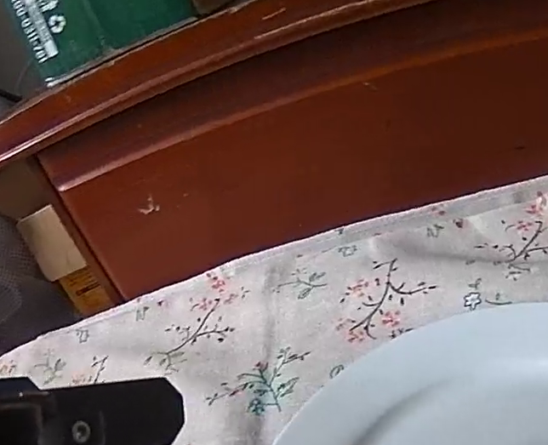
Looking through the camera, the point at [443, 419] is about 246 millimeters away.
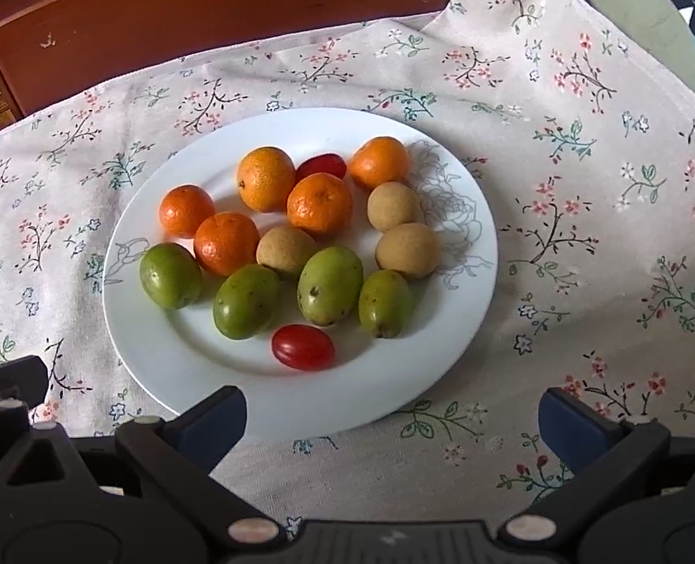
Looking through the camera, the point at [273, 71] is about 342 millimeters away.
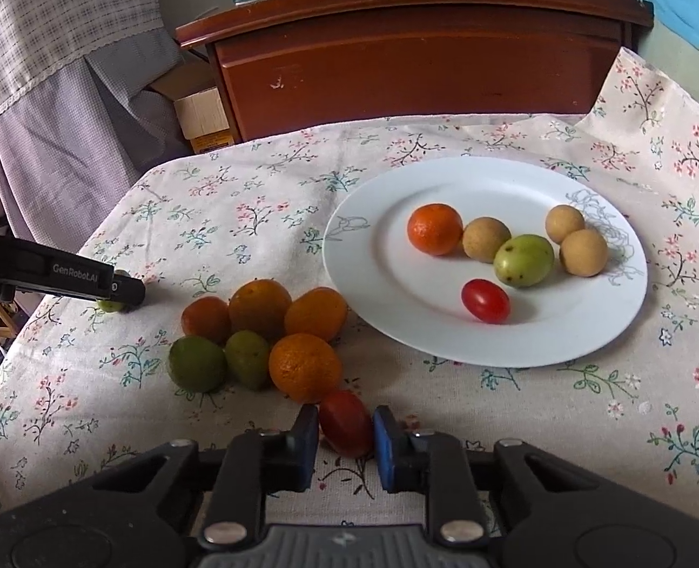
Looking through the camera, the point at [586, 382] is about 163 millimeters away.
